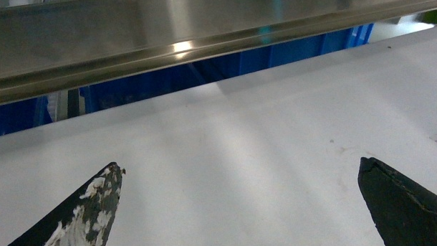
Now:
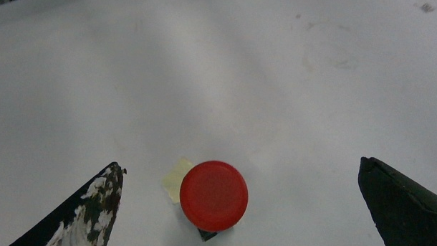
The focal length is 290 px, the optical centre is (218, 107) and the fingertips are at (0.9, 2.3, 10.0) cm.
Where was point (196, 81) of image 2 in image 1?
[249, 191]
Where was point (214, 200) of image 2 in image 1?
out of view
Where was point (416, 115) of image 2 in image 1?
out of view
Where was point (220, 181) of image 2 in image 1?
out of view
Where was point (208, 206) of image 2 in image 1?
out of view
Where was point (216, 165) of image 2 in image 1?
out of view
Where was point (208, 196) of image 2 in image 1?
out of view
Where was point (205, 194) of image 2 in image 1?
out of view
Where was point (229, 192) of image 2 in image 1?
out of view
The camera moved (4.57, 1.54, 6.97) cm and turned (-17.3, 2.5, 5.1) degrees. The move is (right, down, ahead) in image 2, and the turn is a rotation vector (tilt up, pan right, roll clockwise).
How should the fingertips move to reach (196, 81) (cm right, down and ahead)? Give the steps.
Match in image 1: (249, 191)
Lens distortion: small
With the camera's turn undone = (249, 191) rotated by (17.3, -2.5, -5.1) degrees = (238, 99)
Shift in x = 238 - 196 = 42 px
Pixels from centre = 238 - 218 = 20 px
Depth = (focal length * move right - pixels from centre * move ahead) / shift = (290 * 4.57 - 20 * 6.97) / 42 = (1325.3 - 139.4) / 42 = 1185.9 / 42 = 28.2 cm
Right of the camera = (x - centre x) * depth / focal length = (196 - 218) * 28.2 / 290 = -2.1 cm
Down from the camera = (y - centre y) * depth / focal length = (81 - 107) * 28.2 / 290 = -2.5 cm
From the fingertips = (right, down, depth) - fingertips = (-2.1, -2.5, 28.2) - (0.9, 2.3, 10.0) = (-3.0, -4.8, 18.2) cm
Between the fingers? no
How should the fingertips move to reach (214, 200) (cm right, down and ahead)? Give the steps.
Match in image 1: out of view, so can't triangulate
Depth ≈ 15.6 cm
Right of the camera = (x - centre x) * depth / focal length = (214 - 218) * 15.6 / 290 = -0.2 cm
Down from the camera = (y - centre y) * depth / focal length = (200 - 107) * 15.6 / 290 = 5.0 cm
From the fingertips = (right, down, depth) - fingertips = (-0.2, 5.0, 15.6) - (0.9, 2.3, 10.0) = (-1.1, 2.7, 5.6) cm
Between the fingers? no
